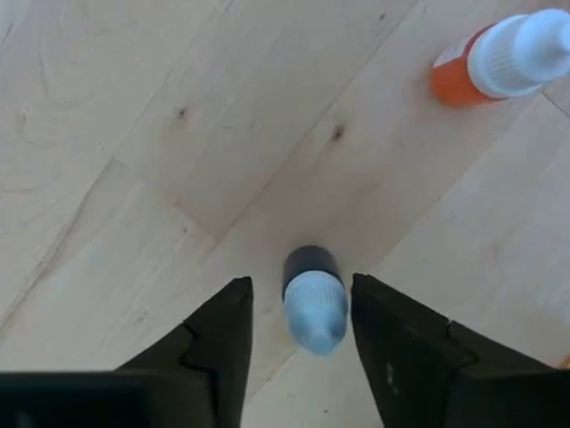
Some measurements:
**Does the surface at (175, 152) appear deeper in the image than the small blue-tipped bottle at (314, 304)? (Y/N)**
Y

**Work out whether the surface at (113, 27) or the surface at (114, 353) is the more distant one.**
the surface at (114, 353)

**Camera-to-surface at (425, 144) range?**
0.125 m

